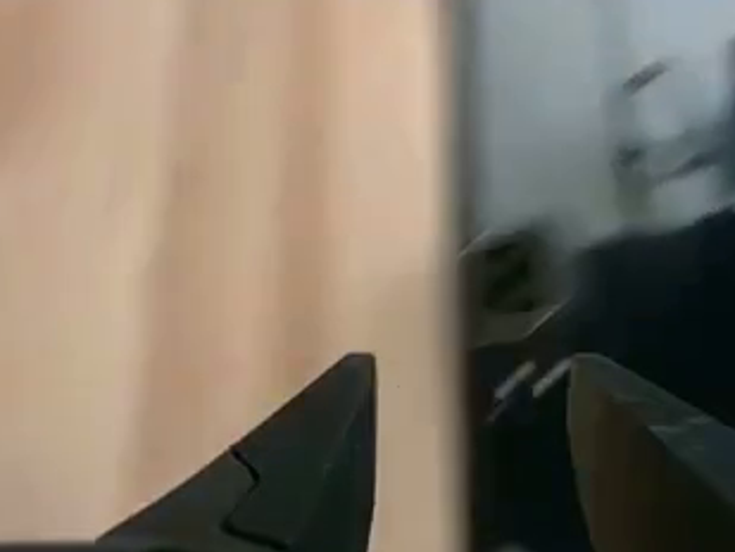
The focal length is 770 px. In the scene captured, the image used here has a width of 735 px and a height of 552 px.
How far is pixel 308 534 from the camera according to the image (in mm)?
63

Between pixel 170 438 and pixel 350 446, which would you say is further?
pixel 170 438

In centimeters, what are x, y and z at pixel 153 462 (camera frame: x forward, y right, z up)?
(24.1, -6.5, -5.7)

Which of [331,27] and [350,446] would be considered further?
[331,27]

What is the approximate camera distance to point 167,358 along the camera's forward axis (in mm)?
252

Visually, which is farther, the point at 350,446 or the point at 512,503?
the point at 512,503

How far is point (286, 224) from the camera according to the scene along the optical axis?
0.299 meters

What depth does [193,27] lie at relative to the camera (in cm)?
29.2

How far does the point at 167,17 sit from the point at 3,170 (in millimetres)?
90

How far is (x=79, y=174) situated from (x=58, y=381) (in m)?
0.066

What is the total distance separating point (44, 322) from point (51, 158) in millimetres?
52

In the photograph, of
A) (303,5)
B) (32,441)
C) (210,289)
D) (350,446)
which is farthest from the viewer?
(303,5)

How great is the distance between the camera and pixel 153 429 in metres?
0.243

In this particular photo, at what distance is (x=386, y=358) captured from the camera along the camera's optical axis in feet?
1.041

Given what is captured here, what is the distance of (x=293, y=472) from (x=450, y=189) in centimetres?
31.2

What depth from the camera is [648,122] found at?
220.7 cm

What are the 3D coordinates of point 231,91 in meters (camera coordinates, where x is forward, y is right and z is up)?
(0.297, -0.052, 0.071)

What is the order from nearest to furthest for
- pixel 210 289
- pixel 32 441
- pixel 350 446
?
pixel 350 446 → pixel 32 441 → pixel 210 289

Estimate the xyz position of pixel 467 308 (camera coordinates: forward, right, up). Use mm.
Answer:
(353, 46, -15)

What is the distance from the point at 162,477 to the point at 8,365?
0.057m

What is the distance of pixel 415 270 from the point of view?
343 millimetres

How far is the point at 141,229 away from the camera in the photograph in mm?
257

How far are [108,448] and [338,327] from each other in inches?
4.02
